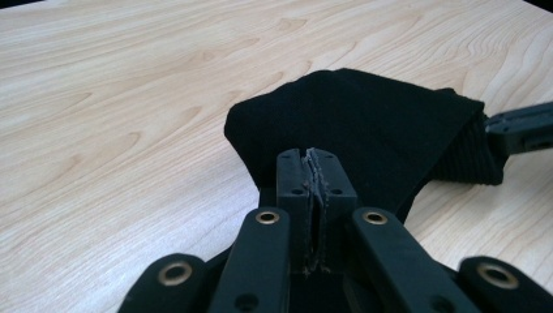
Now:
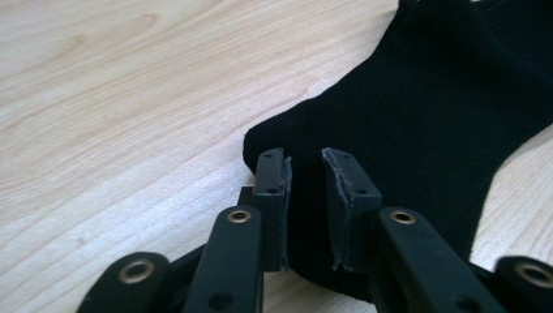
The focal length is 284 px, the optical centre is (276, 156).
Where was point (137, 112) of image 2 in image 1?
[124, 224]
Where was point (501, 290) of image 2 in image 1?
on the gripper
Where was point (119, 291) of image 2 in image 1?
on the gripper
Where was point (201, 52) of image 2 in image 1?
[177, 165]
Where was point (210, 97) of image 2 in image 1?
[185, 205]
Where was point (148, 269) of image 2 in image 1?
on the gripper
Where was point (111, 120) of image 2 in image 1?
[102, 233]
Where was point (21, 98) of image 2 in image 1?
[25, 218]
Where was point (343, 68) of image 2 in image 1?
hidden
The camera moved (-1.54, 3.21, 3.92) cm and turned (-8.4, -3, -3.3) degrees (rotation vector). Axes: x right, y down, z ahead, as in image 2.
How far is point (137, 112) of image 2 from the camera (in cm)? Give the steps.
In image 1: (124, 224)
Lens distortion: small
Without the rotation = (124, 224) rotated by (8.4, 3, 3.3) degrees = (143, 172)
Disparity in y = 172 - 112 = 60 px
Pixels from centre = 172 - 156 = 16 px
Depth = (focal length · move down - pixels from centre · move ahead) / disparity = (284 · 3.21 - 16 · 3.92) / 60 = (911.64 - 62.72) / 60 = 848.92 / 60 = 14.1 cm
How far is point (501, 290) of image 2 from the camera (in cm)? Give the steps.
In image 1: it moves with the camera, so can't triangulate
Depth by eye ≈ 5.4 cm
